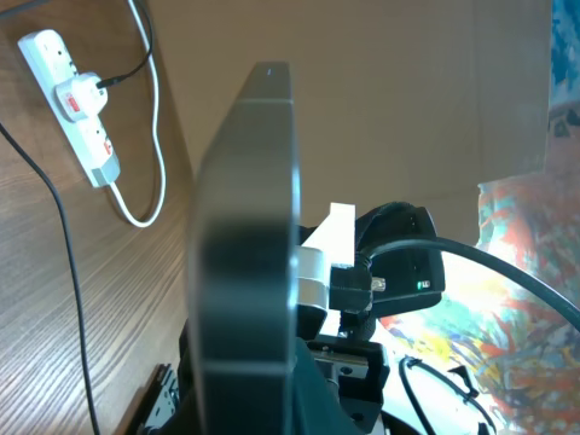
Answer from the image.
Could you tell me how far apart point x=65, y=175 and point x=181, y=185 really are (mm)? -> 365
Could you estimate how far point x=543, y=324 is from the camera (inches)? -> 96.0
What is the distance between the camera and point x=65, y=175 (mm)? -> 479
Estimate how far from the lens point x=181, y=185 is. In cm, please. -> 84.0
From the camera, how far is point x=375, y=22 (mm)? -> 772
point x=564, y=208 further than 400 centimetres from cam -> No.
